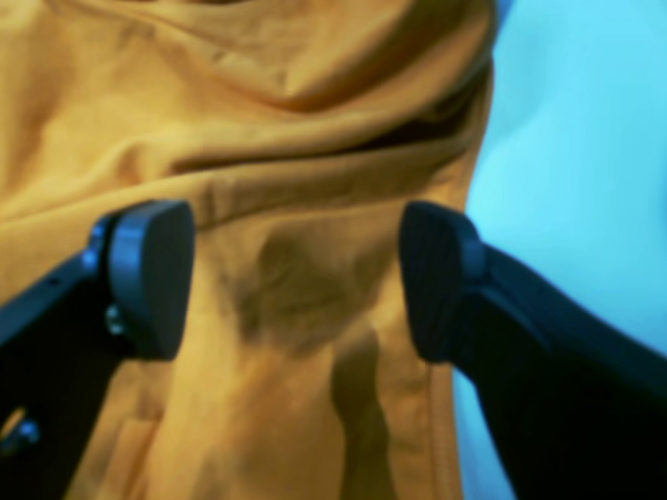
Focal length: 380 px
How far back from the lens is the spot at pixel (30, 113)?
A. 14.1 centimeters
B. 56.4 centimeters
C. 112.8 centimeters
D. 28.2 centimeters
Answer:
A
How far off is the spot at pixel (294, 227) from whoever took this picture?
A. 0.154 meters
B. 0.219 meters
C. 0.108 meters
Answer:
A
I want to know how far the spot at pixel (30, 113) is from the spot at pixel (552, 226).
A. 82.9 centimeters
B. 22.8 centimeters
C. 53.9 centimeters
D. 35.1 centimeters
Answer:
B
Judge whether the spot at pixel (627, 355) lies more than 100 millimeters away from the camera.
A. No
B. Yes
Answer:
A
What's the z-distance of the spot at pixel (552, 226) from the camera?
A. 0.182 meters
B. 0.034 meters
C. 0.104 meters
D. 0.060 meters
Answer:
A
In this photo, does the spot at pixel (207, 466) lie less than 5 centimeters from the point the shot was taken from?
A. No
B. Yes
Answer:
A
